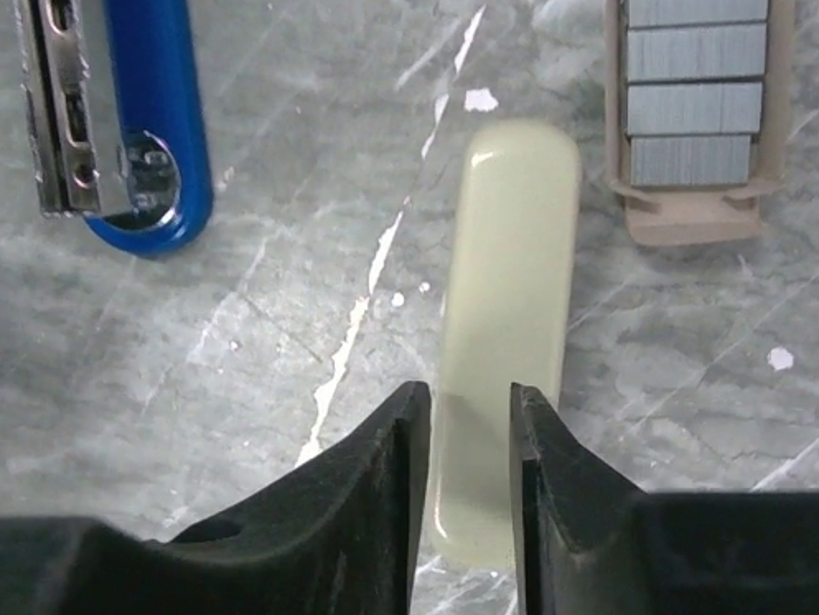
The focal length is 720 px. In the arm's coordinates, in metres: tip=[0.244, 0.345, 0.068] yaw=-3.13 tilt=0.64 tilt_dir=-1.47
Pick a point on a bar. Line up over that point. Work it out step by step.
Bar: at (501, 300)
Spot straight below the gripper: (474, 382)
Gap right in the image ≈ 0.006 m
Gap up in the image ≈ 0.019 m
Image right, in the arm's axes = (cos(yaw), sin(yaw)) = (cos(-3.13), sin(-3.13)) = (-1.000, -0.012)
Image up, in the arm's axes = (-sin(yaw), cos(yaw)) = (0.012, -1.000)
Move = gap right · image right + gap up · image up = 0.006 · (-1.000, -0.012) + 0.019 · (0.012, -1.000) = (-0.006, -0.019) m
Target = tip + move = (0.244, 0.345) + (-0.006, -0.019) = (0.238, 0.326) m
Length of the move = √((-0.006)² + (-0.019)²) = 0.01992 m
Lined up to begin with (within 0.02 m)? 0.01992 < 0.02, so yes
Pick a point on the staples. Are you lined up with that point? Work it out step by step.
Staples: at (699, 53)
Spot straight below the gripper: (474, 382)
Gap right in the image ≈ 0.054 m
Gap up in the image ≈ 0.075 m
Image right, in the arm's axes = (cos(yaw), sin(yaw)) = (cos(-3.13), sin(-3.13)) = (-1.000, -0.012)
Image up, in the arm's axes = (-sin(yaw), cos(yaw)) = (0.012, -1.000)
Move = gap right · image right + gap up · image up = 0.054 · (-1.000, -0.012) + 0.075 · (0.012, -1.000) = (-0.053, -0.076) m
Target = tip + move = (0.244, 0.345) + (-0.053, -0.076) = (0.191, 0.269) m
Length of the move = √((-0.053)² + (-0.076)²) = 0.093 m
Lined up (within 0.02 m)? 0.093 ≥ 0.02, so no
